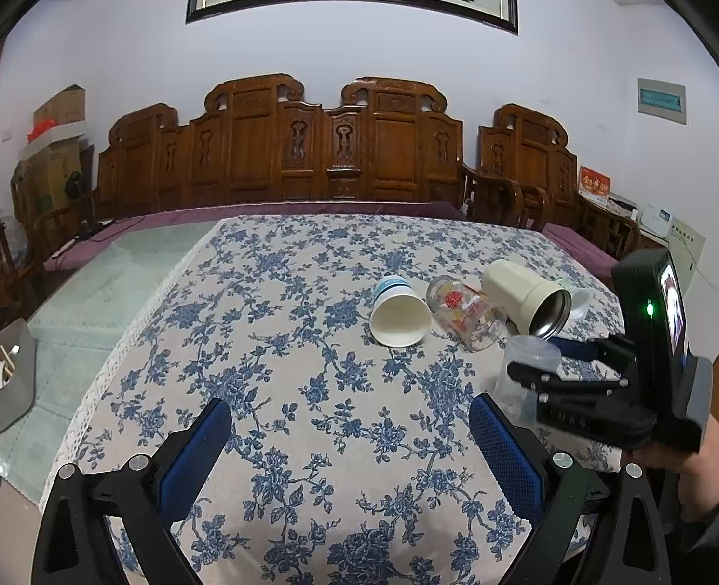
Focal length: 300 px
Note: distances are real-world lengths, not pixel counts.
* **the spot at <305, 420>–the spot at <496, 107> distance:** 1.73 m
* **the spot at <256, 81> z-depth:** 1.15 m
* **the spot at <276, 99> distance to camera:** 1.21 m
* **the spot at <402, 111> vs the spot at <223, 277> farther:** the spot at <402, 111>
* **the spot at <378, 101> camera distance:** 1.25 m
